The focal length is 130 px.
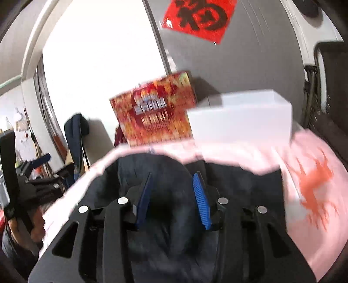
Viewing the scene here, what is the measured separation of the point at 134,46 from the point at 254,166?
79.4 cm

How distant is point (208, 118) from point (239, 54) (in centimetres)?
40.3

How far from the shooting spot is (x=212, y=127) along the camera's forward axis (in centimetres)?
42.8

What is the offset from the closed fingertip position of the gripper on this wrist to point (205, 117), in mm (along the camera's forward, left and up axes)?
(295, -105, 116)

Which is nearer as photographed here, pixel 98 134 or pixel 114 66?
pixel 114 66

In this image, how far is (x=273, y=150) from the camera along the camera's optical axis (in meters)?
0.327

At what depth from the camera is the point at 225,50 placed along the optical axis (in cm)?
49.6

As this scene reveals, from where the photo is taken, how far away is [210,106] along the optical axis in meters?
0.651

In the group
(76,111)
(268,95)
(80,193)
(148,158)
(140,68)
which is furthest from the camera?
(76,111)

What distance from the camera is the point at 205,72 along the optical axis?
0.591 meters

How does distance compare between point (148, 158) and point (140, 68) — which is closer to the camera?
point (148, 158)

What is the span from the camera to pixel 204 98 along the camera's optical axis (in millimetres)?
660

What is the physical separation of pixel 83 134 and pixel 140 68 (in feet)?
2.168

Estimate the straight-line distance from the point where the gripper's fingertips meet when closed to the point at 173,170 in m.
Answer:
0.114

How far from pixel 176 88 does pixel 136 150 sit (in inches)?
13.51

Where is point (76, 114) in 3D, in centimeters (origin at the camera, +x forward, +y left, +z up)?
(78.2, 70.1, 20.0)

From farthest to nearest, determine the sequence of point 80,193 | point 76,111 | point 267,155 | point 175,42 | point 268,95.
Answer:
point 76,111, point 175,42, point 268,95, point 80,193, point 267,155

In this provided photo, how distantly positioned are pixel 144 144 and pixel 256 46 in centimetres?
76.0

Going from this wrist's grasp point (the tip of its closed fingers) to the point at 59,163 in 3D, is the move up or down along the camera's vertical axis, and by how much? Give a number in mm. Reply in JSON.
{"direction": "down", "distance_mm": 375}

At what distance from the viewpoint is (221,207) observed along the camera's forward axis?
70 mm

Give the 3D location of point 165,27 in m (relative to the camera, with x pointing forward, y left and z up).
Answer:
(0.510, 0.038, 0.604)

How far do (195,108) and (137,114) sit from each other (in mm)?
260

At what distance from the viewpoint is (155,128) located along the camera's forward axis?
0.605m

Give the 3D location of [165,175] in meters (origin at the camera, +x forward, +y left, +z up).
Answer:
(0.235, 0.013, -0.059)

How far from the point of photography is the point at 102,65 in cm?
70.5

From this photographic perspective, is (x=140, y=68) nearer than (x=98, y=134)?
Yes

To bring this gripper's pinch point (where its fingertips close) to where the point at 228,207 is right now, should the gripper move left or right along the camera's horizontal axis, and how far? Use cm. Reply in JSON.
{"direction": "right", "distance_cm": 3.2}
